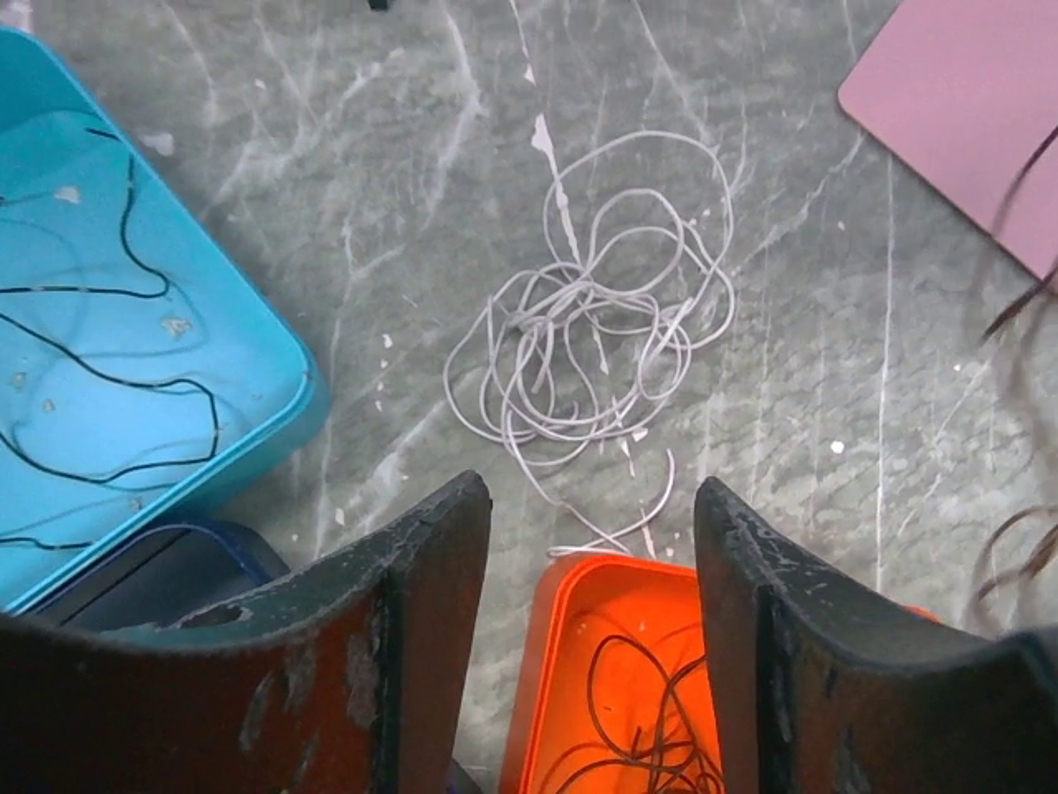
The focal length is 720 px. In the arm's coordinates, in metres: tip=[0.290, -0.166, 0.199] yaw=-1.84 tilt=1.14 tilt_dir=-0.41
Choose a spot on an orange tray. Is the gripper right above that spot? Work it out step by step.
Orange tray: pixel (609, 596)
Spot straight below the gripper: (486, 529)
Offset right in the picture ≈ 0.058 m
Offset up in the picture ≈ -0.030 m
Picture right, in the arm's axes = (cos(yaw), sin(yaw)) = (cos(-1.84), sin(-1.84)) = (-0.266, -0.964)
Picture up, in the arm's axes = (-sin(yaw), cos(yaw)) = (0.964, -0.266)
Move = offset right × picture right + offset up × picture up = 0.058 × (-0.266, -0.964) + (-0.030) × (0.964, -0.266) = (-0.044, -0.048) m
New position = tip + move = (0.290, -0.166) + (-0.044, -0.048) = (0.246, -0.214) m
Distance to move = √((-0.044)² + (-0.048)²) = 0.065 m
Lined up (within 0.02 m)? 0.065 ≥ 0.02, so no
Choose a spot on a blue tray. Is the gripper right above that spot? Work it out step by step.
Blue tray: pixel (25, 144)
Spot straight below the gripper: (486, 529)
Offset right in the picture ≈ -0.206 m
Offset up in the picture ≈ 0.158 m
Picture right, in the arm's axes = (cos(yaw), sin(yaw)) = (cos(-1.84), sin(-1.84)) = (-0.266, -0.964)
Picture up, in the arm's axes = (-sin(yaw), cos(yaw)) = (0.964, -0.266)
Move = offset right × picture right + offset up × picture up = -0.206 × (-0.266, -0.964) + 0.158 × (0.964, -0.266) = (0.207, 0.157) m
New position = tip + move = (0.290, -0.166) + (0.207, 0.157) = (0.497, -0.009) m
Distance to move = √(0.207² + 0.157²) = 0.260 m
Lined up (within 0.02 m)? 0.260 ≥ 0.02, so no
